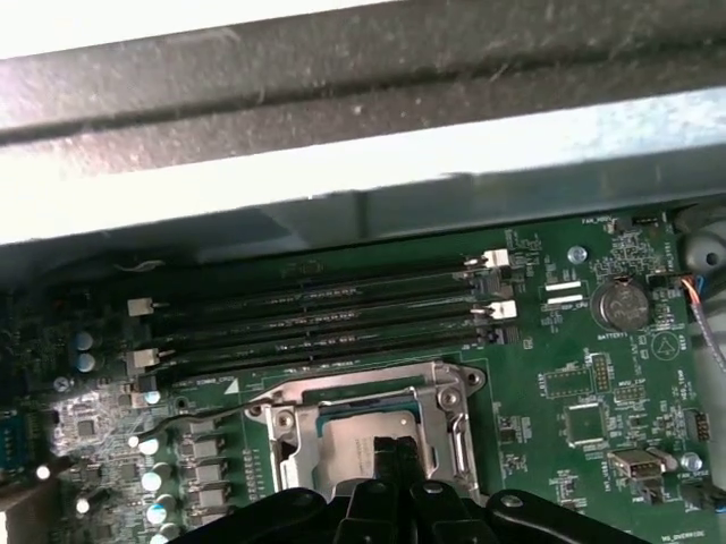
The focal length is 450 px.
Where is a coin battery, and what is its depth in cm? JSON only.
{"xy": [621, 304], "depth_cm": 18.7}
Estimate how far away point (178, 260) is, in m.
0.184
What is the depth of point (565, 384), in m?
0.192
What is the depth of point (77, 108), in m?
0.044
